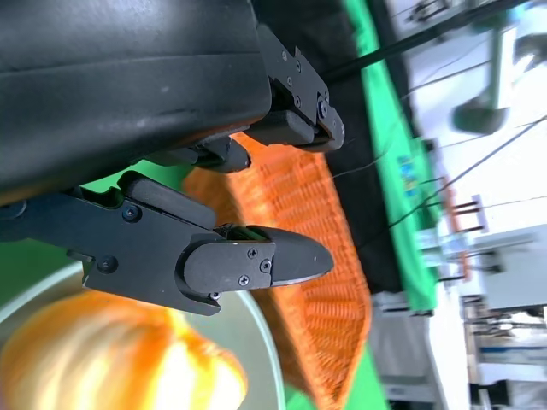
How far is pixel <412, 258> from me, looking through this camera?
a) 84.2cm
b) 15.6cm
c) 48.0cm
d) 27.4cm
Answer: a
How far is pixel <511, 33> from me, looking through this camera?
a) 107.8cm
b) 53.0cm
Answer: a
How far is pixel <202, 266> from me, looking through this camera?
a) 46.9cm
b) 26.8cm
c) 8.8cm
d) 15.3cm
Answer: c
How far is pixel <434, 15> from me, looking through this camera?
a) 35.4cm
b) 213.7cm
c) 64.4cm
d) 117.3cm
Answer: d
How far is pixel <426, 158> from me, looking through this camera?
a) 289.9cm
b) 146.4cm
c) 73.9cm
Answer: b
